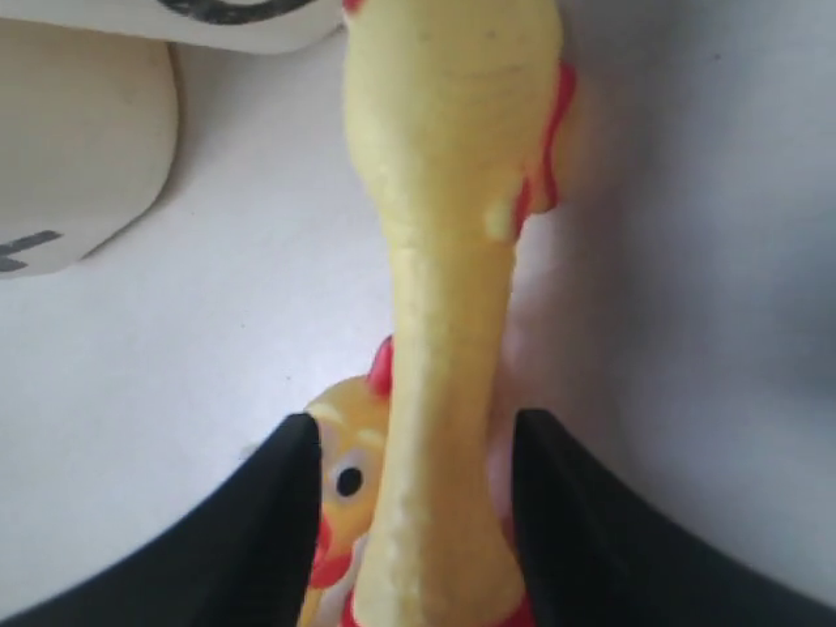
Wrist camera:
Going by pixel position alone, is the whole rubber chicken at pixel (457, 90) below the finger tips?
No.
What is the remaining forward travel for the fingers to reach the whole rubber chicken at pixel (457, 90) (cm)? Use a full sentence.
In the pointing direction, the distance still to close between the jaws and the whole rubber chicken at pixel (457, 90) is 2.3 centimetres.
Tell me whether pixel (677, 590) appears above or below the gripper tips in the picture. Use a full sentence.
In the picture, pixel (677, 590) is below the gripper tips.
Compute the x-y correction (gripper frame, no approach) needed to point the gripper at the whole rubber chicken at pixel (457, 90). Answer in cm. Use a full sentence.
To line the gripper up with the whole rubber chicken at pixel (457, 90) in its own frame, it should move 0.8 centimetres right and 6.4 centimetres up.
